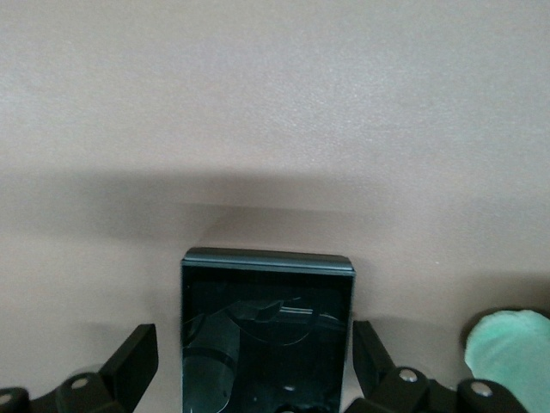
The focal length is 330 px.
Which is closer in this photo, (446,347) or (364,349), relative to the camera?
(364,349)

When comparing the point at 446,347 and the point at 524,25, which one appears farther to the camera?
the point at 446,347

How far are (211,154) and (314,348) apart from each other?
9.3 cm

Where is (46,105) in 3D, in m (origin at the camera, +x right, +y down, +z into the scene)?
(-0.098, -0.044, 0.140)

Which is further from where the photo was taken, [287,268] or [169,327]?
[169,327]

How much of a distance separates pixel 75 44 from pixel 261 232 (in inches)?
4.34

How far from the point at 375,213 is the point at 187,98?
0.307ft

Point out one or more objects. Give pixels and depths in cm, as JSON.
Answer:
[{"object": "black phone", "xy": [267, 318], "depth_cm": 13.7}]

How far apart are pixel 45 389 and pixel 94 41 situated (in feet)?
0.537

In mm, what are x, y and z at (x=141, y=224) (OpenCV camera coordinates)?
(-60, 7, 147)

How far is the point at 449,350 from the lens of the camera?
0.153m

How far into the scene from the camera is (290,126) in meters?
0.139

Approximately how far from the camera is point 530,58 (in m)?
0.133

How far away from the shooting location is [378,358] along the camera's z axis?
11.7 cm

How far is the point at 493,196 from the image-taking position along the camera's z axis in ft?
0.464

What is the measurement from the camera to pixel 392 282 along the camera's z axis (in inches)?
5.85

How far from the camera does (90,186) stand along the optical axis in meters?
0.145

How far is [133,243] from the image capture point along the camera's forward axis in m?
0.149
